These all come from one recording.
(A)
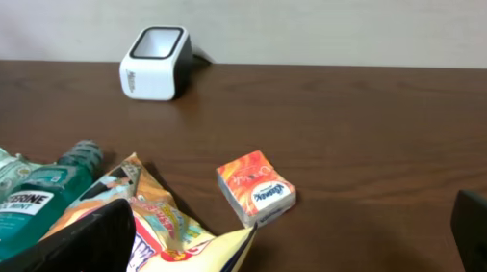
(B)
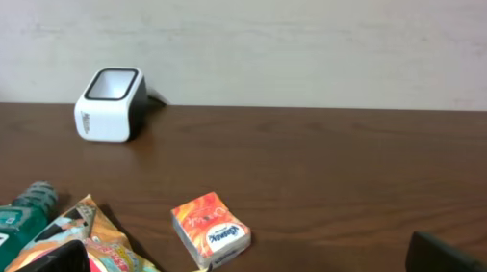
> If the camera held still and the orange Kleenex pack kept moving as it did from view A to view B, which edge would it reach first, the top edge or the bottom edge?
the bottom edge
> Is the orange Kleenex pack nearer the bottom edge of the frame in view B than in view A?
yes
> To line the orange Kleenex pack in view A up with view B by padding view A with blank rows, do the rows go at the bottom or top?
top
